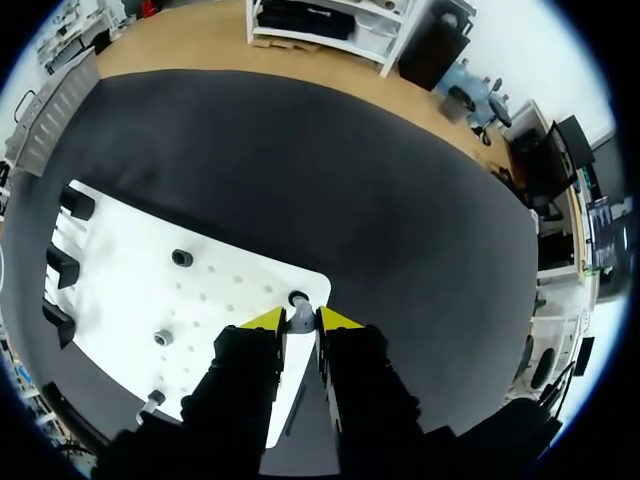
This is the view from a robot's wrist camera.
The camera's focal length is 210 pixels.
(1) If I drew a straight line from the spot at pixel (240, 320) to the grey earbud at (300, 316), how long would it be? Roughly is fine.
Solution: Roughly 5 cm
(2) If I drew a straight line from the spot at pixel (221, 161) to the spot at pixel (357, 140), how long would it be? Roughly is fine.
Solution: Roughly 12 cm
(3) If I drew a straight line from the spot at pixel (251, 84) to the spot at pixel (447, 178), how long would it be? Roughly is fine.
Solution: Roughly 23 cm
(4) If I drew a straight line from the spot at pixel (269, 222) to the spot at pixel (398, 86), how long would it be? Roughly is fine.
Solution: Roughly 178 cm
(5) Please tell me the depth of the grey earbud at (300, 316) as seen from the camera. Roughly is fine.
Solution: Roughly 10 cm
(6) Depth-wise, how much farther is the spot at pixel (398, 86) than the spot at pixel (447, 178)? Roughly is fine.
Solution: Roughly 109 cm
